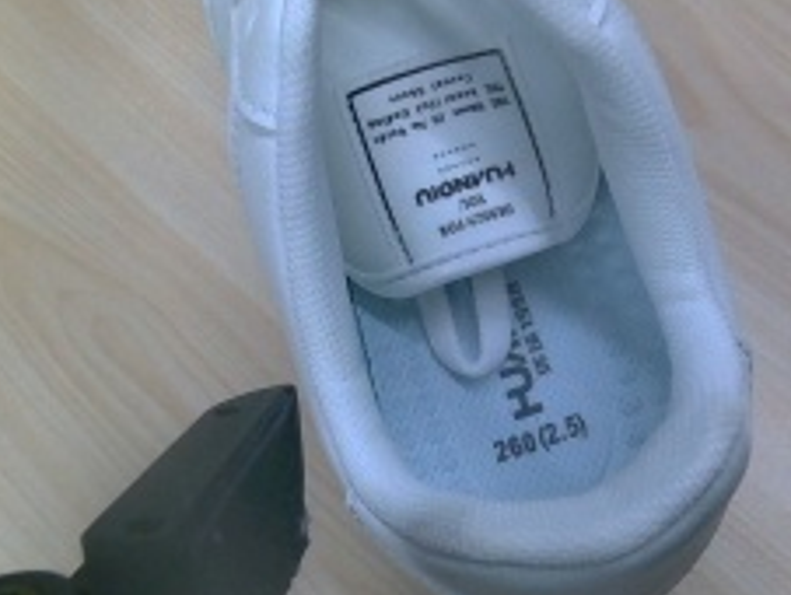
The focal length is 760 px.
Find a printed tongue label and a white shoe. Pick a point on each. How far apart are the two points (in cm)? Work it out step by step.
Printed tongue label: at (442, 124), depth ≈ 15.8 cm
White shoe: at (474, 194), depth ≈ 15.7 cm
Difference across the image ≈ 1.6 cm
Depth difference = 15.8 − 15.7 = 0.1 cm
Total distance = √(difference across the image² + depth difference²) = √(1.6² + 0.1²) = 1.6 cm
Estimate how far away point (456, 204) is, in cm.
15.7
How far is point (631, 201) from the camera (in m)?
0.14
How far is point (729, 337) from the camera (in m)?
0.13
